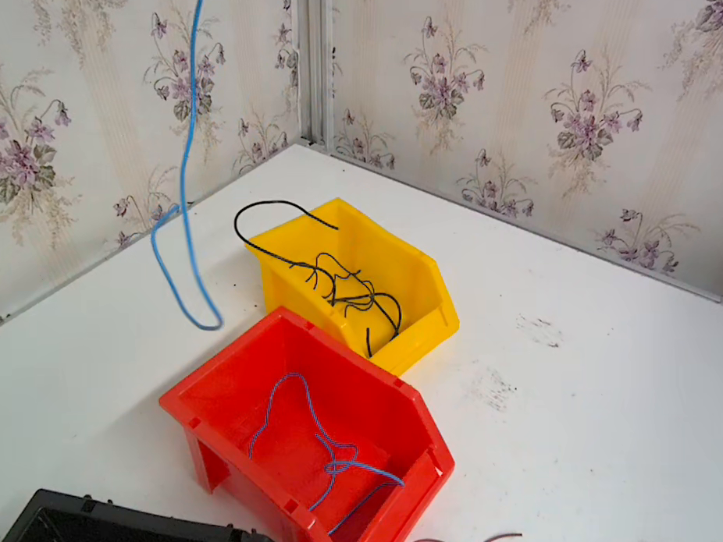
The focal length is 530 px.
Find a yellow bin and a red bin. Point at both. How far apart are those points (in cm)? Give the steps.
Yellow bin: at (367, 250), depth ≈ 55.0 cm
Red bin: at (289, 341), depth ≈ 44.2 cm
Gap in the image plane ≈ 9.6 cm
Depth gap = 55.0 − 44.2 = 10.8 cm
Total distance = √(gap in the image plane² + depth gap²) = √(9.6² + 10.8²) = 14.4 cm
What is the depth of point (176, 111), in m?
0.651
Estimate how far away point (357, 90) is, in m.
0.828
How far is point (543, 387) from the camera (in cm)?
50.2
